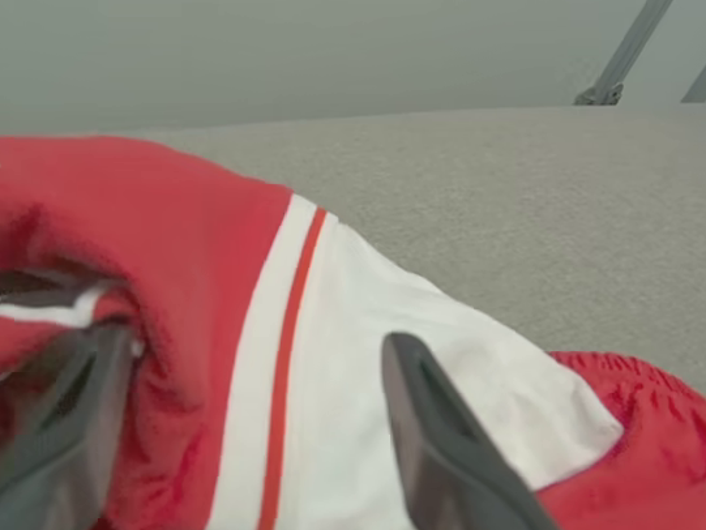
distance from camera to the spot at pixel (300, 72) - 759 millimeters.
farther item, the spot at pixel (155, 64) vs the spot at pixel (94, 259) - The spot at pixel (155, 64).
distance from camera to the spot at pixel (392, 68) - 856 millimeters.
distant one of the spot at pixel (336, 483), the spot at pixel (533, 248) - The spot at pixel (533, 248).
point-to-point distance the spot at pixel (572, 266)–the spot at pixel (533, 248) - 21 millimeters.
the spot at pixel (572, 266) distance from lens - 349 millimeters.
